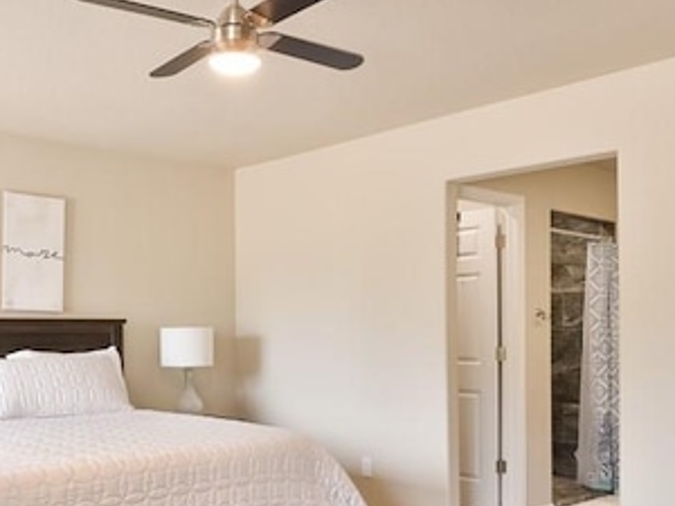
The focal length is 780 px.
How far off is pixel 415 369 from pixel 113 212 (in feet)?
7.02

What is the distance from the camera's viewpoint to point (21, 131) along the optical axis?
4421mm

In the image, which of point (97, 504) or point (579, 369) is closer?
point (97, 504)

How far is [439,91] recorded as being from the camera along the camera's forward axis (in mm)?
3937

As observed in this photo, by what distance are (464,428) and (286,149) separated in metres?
2.21

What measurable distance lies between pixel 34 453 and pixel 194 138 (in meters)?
2.53

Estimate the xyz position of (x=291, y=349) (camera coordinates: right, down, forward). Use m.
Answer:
(-0.31, 0.65, 5.16)

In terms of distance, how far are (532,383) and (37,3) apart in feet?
12.5

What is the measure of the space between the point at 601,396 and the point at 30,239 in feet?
14.3

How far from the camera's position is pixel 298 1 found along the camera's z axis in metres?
2.22

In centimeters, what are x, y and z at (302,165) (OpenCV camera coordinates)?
(-24, -56, 520)

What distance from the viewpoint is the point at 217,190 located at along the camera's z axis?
5.56 meters

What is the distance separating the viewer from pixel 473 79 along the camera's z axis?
3.79 metres

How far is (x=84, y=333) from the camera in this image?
4.58 metres

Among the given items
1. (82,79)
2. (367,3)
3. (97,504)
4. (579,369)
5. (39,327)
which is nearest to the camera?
(97,504)

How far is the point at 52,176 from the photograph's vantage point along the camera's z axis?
4639 mm

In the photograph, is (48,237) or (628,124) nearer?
(628,124)

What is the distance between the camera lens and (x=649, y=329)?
3576mm

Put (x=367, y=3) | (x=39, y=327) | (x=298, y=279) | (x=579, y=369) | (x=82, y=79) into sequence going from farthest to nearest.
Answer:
(x=579, y=369)
(x=298, y=279)
(x=39, y=327)
(x=82, y=79)
(x=367, y=3)

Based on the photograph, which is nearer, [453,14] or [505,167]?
[453,14]

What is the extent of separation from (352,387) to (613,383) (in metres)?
2.53

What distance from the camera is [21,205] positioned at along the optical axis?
4428mm

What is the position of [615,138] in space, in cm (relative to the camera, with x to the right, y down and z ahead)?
(123, -50, 375)
